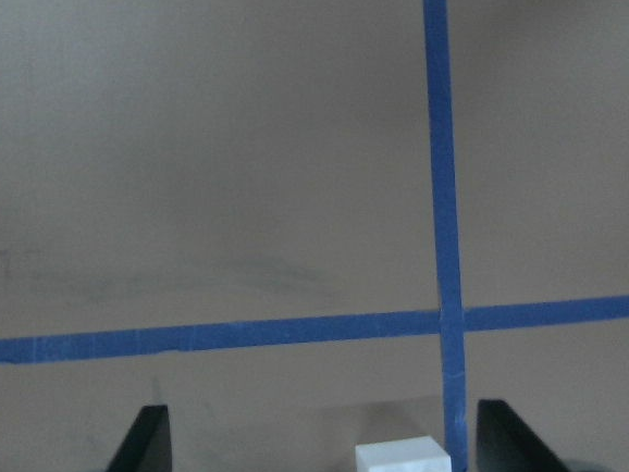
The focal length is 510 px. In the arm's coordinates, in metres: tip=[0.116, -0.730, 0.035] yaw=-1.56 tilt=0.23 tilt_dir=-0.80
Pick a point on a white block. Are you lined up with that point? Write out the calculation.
White block: pixel (405, 466)
Where the gripper would land: (297, 384)
Gap right in the picture ≈ 0.037 m
Gap up in the picture ≈ -0.027 m
Picture right, in the arm's axes = (cos(yaw), sin(yaw)) = (cos(-1.56), sin(-1.56)) = (0.011, -1.000)
Picture up, in the arm's axes = (-sin(yaw), cos(yaw)) = (1.000, 0.011)
Move = gap right × picture right + gap up × picture up = 0.037 × (0.011, -1.000) + (-0.027) × (1.000, 0.011) = (-0.027, -0.037) m
Goal = tip + move = (0.116, -0.730) + (-0.027, -0.037) = (0.089, -0.767) m
Length of the move = √((-0.027)² + (-0.037)²) = 0.046 m
Lined up (within 0.02 m)? 0.046 ≥ 0.02, so no
